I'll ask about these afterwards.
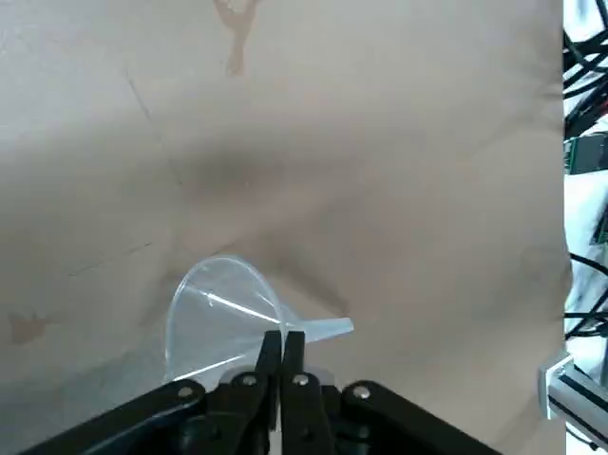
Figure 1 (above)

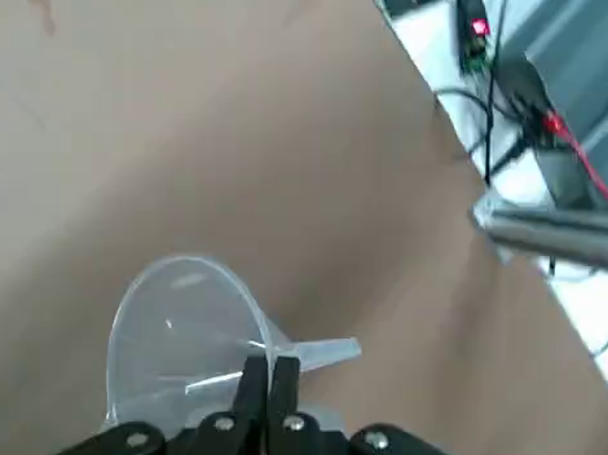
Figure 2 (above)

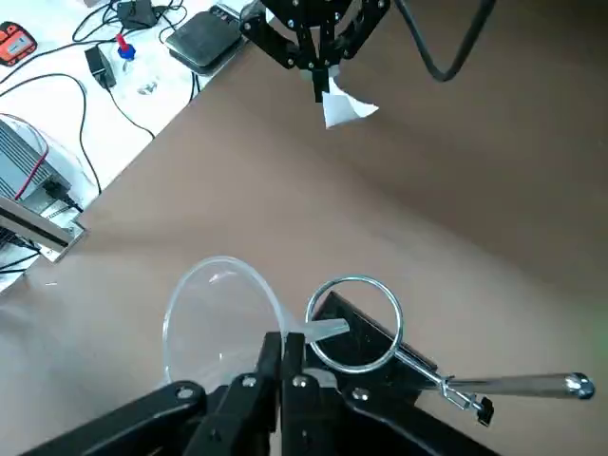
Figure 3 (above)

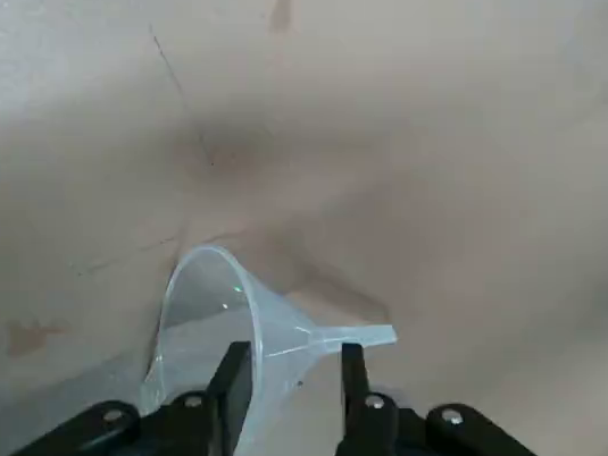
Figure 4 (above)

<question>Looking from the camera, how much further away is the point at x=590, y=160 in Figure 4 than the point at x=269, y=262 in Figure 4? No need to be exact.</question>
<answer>~5 cm.</answer>
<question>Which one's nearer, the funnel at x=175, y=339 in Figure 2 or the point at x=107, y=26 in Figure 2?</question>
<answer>The funnel at x=175, y=339 in Figure 2.</answer>
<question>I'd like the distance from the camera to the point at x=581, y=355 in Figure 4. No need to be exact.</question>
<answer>~33 cm.</answer>
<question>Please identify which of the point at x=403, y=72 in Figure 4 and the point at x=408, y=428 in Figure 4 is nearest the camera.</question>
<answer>The point at x=408, y=428 in Figure 4.</answer>
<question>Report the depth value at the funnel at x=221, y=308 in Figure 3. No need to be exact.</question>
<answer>~22 cm.</answer>
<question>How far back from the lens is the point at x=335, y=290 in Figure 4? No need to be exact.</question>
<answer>~24 cm.</answer>
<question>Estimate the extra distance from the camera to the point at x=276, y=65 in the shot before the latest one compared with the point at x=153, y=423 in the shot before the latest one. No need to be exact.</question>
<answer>~76 cm.</answer>
